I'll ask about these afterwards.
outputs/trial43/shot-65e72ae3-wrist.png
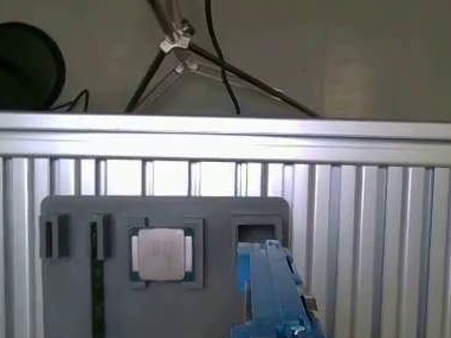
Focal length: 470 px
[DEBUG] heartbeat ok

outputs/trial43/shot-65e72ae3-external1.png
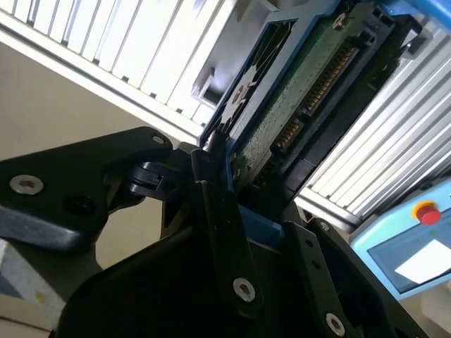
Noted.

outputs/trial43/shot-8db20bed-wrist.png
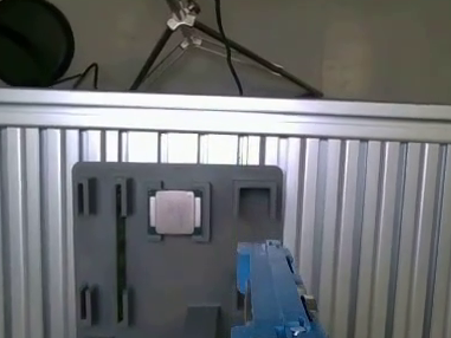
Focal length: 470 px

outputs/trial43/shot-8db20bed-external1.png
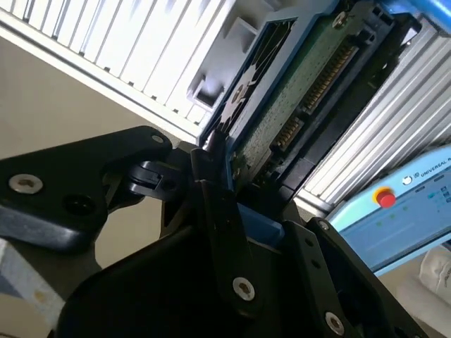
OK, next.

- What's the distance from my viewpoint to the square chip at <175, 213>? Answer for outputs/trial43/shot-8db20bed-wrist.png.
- 45.0 cm
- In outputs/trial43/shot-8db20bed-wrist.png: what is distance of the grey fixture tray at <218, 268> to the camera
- 46.4 cm
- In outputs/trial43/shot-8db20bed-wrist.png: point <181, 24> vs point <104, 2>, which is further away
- Point <104, 2>
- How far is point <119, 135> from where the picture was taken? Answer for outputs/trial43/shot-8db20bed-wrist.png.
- 47.1 cm
